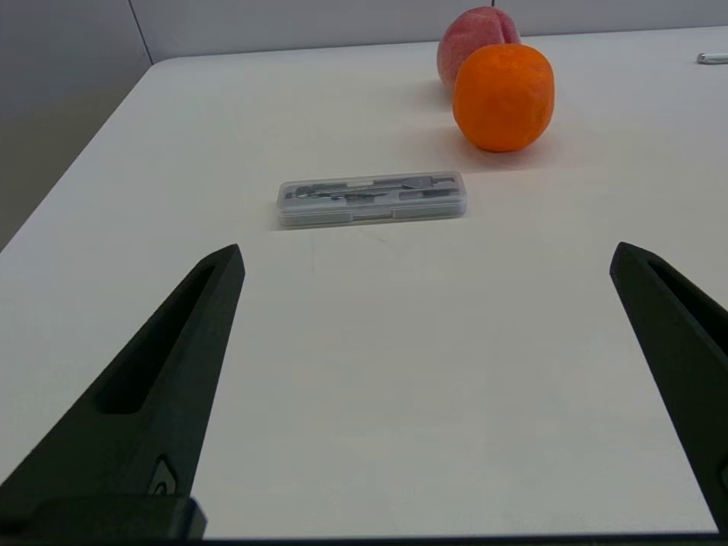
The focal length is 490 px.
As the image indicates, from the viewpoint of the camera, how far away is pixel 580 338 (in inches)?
9.54

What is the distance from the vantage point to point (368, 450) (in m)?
0.210

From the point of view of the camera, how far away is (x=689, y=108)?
1.348 ft

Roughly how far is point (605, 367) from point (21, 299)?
0.331 m

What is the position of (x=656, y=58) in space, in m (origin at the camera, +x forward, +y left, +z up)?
(0.497, -0.310, 0.228)

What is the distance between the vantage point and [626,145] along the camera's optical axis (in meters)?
0.375

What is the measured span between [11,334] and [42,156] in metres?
0.499

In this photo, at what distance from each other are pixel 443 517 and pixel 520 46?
1.057 ft

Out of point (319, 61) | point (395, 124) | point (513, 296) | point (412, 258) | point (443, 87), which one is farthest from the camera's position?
point (319, 61)

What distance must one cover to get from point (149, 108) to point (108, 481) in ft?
1.639

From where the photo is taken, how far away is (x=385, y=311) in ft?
0.883

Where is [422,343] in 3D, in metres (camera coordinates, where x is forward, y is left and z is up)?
(0.250, -0.031, -0.036)

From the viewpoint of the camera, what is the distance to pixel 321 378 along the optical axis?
0.241m

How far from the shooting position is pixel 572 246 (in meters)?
0.295

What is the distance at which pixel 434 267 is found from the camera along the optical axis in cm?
29.2

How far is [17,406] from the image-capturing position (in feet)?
0.806

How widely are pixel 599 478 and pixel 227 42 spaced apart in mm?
585

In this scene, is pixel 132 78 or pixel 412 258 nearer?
pixel 412 258

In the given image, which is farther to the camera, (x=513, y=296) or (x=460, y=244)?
(x=460, y=244)

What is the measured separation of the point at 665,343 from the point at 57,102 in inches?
28.69

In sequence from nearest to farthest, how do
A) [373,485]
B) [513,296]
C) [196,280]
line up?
[196,280] < [373,485] < [513,296]

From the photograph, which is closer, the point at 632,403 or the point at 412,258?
the point at 632,403

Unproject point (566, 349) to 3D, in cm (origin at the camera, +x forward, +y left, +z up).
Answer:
(23.8, -10.2, -3.9)
